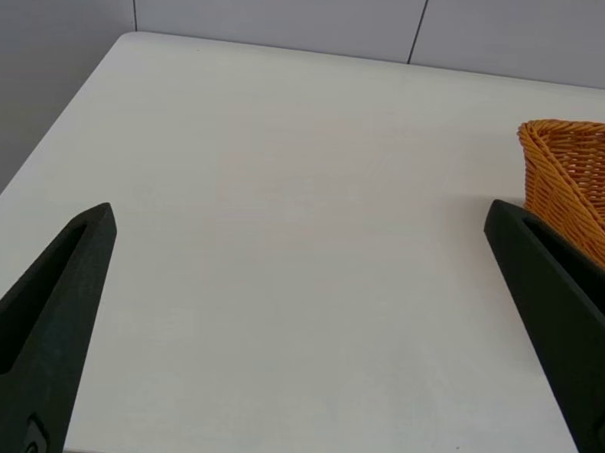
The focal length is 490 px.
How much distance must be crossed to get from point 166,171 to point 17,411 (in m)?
0.426

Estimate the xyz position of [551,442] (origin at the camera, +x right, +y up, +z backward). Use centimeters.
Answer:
(16.0, -14.0, -32.3)

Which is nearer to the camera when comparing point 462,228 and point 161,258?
point 161,258

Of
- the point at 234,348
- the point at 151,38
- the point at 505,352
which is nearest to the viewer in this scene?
the point at 234,348

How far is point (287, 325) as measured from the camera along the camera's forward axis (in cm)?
36.0

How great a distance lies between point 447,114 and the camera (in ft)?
2.086

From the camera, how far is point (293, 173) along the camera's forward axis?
0.500 meters

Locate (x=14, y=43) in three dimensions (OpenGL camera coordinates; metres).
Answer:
(-0.453, 0.289, -0.750)

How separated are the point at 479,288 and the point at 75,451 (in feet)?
1.058

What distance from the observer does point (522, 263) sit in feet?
0.361

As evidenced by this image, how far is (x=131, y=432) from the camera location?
11.20 inches

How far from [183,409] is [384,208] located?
268 millimetres

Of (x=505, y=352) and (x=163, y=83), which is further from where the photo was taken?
(x=163, y=83)

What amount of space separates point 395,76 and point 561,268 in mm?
645

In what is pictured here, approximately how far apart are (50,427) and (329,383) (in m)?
0.271

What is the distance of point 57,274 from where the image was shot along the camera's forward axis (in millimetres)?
92

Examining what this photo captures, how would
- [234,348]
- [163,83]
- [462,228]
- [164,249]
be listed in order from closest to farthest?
[234,348] < [164,249] < [462,228] < [163,83]

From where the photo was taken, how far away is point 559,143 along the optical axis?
461mm

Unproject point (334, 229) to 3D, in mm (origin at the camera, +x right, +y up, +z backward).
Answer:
(28, -3, -445)

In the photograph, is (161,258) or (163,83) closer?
(161,258)

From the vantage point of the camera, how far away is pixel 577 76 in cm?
74.8

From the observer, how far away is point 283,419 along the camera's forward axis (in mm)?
306

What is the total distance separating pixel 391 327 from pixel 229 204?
181 millimetres
